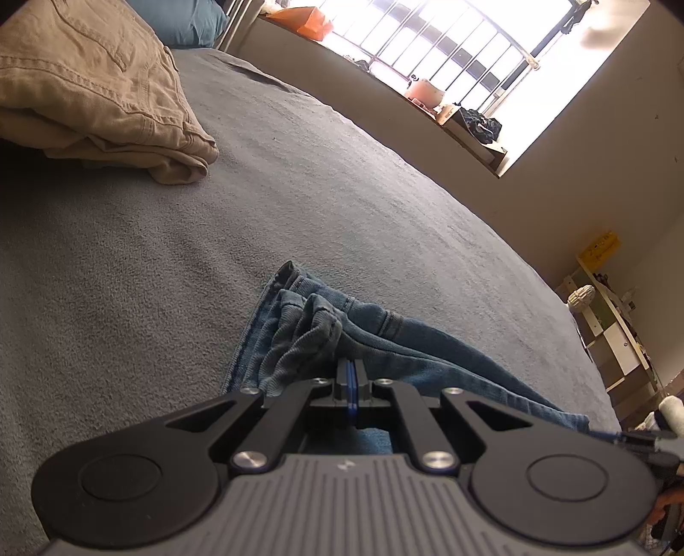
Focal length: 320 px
- Compared with the grey blanket near (x=128, y=278), is pixel (x=157, y=65) farther from the camera?
- Yes.
- What's the camera depth reading for pixel (x=461, y=131)? Tell me briefly.
- By my estimate, pixel (x=461, y=131) is 54.9 inches from the camera.
- What distance separates pixel (x=157, y=65) from the grey blanket near (x=128, y=278)? Answer in a sentence.
- Between pixel (x=157, y=65) and the grey blanket near (x=128, y=278), the distance is 9.3 inches.
- Estimate the camera's range to pixel (x=453, y=131). Tell me briefly.
- Pixel (x=453, y=131) has a depth from the camera of 55.1 inches.
